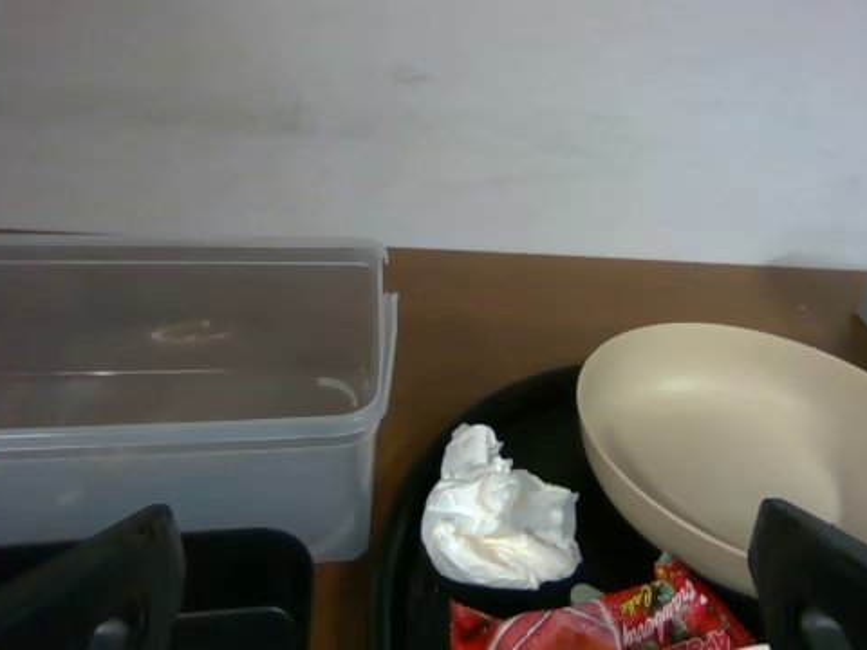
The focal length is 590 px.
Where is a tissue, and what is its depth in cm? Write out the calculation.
Location: (503, 531)
Opposite edges: (432, 489), (575, 541)
Size in the image = sqrt((575 - 432)**2 + (541 - 489)**2) = 152 px
Real size ~ 7.7 cm
Depth = focal length * real size / size in the image = 590 * 7.7 / 152 = 29.9 cm
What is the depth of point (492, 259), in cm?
61.5
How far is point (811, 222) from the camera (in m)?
0.628
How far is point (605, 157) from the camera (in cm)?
58.8
